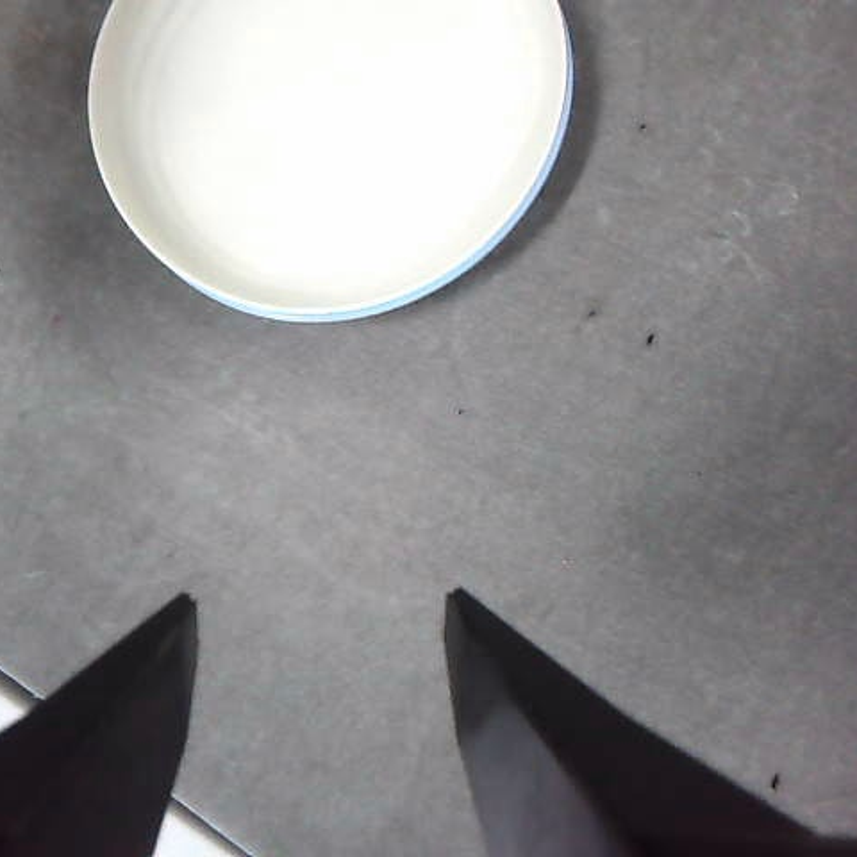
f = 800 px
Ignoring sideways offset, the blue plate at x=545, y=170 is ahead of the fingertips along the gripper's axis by 22.5 cm.
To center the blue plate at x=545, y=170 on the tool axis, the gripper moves 8.8 cm to the right and 5.1 cm up.
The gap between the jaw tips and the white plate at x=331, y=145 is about 28.3 cm.
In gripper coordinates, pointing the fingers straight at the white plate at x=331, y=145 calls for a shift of 0.6 cm to the right and 5.9 cm up.
